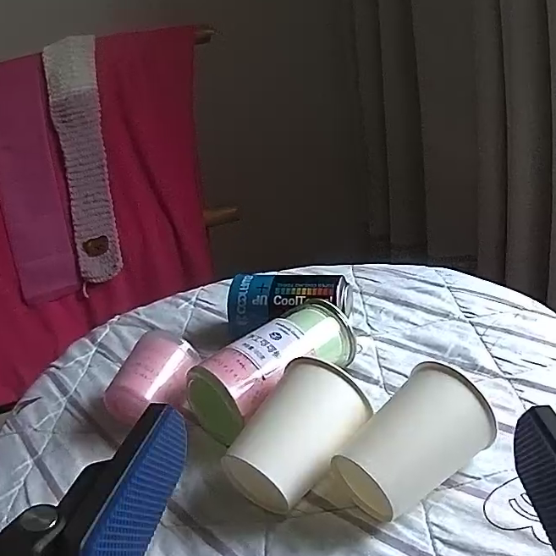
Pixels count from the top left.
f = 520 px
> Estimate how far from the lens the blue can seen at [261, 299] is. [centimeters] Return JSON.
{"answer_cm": 47.9}
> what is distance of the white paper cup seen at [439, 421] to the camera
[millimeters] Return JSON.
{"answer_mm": 291}
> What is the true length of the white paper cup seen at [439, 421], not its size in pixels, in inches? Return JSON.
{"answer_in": 3.7}
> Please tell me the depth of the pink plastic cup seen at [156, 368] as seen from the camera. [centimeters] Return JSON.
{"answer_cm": 37.8}
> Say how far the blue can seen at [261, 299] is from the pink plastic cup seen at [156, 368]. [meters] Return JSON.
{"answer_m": 0.130}
